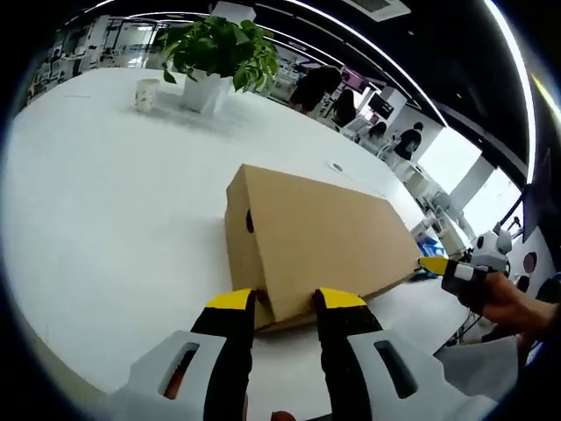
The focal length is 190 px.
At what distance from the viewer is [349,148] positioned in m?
0.90

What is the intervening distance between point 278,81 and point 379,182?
106.86 inches

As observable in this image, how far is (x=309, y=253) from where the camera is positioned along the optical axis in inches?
5.68

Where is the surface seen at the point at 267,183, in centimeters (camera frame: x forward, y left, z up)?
(17.4, 1.9, 2.4)

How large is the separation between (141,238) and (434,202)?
16.804 feet

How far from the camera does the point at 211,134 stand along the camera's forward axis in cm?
38.0

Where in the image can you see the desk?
(105,193)

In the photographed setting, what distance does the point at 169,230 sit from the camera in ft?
0.62

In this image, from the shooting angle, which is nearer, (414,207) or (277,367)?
(277,367)

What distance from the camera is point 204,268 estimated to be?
18.3 centimetres

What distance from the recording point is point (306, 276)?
0.13 metres

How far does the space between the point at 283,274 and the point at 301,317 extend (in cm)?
3.7

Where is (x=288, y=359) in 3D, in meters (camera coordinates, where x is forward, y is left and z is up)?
(0.149, -0.001, -0.159)

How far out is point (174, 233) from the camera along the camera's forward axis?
0.19 metres

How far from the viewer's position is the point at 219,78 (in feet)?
1.21

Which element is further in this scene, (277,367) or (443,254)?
(443,254)

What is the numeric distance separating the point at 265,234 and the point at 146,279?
13.8 cm

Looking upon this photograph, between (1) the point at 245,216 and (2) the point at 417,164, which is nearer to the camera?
(1) the point at 245,216
